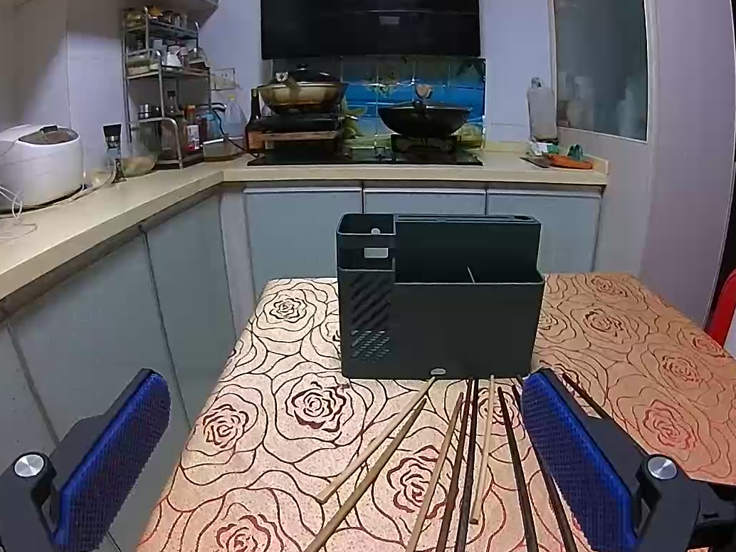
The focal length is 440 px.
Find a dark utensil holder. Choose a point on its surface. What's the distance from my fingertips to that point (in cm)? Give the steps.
Where the fingertips would meet: at (340, 367), depth ~ 13.1 cm
Dark utensil holder: at (448, 293), depth ~ 41.9 cm
Forward = object depth - fingertip depth = 41.9 - 13.1 = 28.8 cm
Right of the fingertips ~ 10.4 cm
Down from the fingertips ~ 0.4 cm
Total distance = sqrt(forward**2 + right**2 + down**2) = sqrt(28.8**2 + 10.4**2 + 0.4**2) = 30.6 cm
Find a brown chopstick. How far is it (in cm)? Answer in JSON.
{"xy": [451, 492], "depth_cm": 30.1}
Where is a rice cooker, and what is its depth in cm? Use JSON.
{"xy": [36, 161], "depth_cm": 87.9}
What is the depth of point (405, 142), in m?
1.514
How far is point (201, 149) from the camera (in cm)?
158.0
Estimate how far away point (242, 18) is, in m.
1.659
